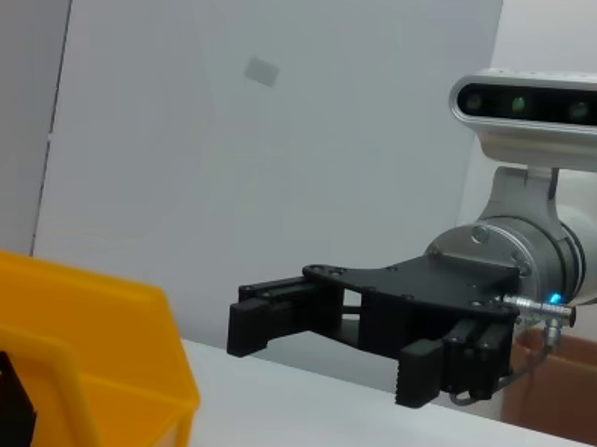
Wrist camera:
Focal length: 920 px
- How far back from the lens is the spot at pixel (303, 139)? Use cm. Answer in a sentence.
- The spot at pixel (303, 139) appears at a camera distance of 86.5 centimetres.
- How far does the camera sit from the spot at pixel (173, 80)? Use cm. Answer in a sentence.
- The spot at pixel (173, 80) sits 87.6 centimetres from the camera.
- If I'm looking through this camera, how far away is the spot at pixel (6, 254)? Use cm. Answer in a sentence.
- The distance between the lens and the spot at pixel (6, 254) is 54.8 centimetres.
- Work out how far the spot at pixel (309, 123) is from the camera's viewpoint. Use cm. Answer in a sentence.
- The spot at pixel (309, 123) has a depth from the camera of 86.2 centimetres.
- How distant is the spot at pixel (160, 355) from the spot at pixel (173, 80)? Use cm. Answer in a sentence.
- distance from the spot at pixel (173, 80) to the spot at pixel (160, 355) is roughly 40.6 centimetres
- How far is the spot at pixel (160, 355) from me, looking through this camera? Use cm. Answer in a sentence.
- The spot at pixel (160, 355) sits 53.4 centimetres from the camera.
